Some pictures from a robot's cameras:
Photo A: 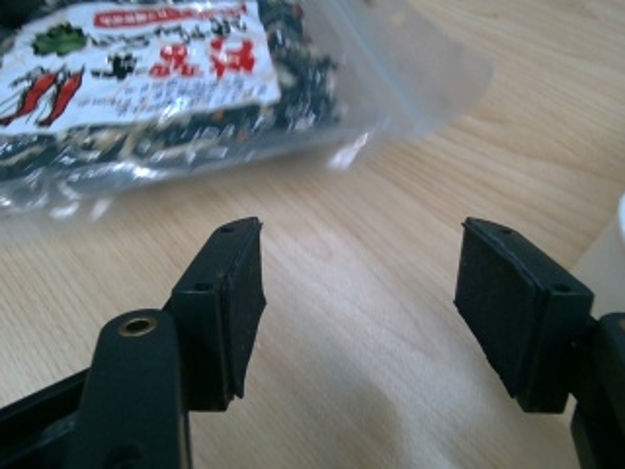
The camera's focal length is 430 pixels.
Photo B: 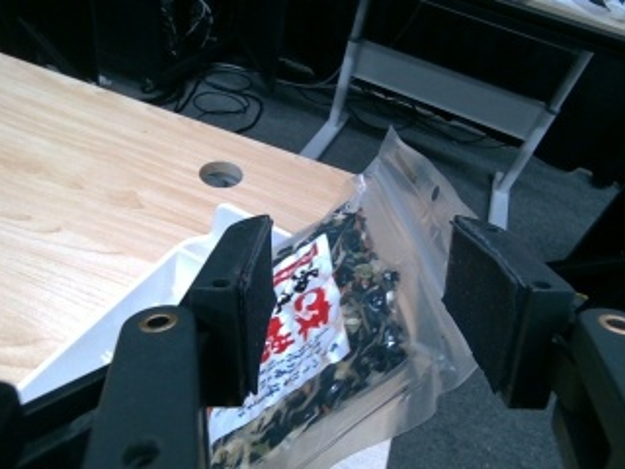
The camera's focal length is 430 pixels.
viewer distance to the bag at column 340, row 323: 19 centimeters
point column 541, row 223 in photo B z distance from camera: 161 centimeters
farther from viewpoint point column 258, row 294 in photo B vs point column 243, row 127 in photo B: Point column 243, row 127 in photo B
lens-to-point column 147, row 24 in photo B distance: 154 centimeters
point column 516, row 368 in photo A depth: 8 centimeters
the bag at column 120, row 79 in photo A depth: 18 centimeters
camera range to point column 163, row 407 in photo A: 5 centimeters
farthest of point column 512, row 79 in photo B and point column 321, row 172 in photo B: Point column 512, row 79 in photo B
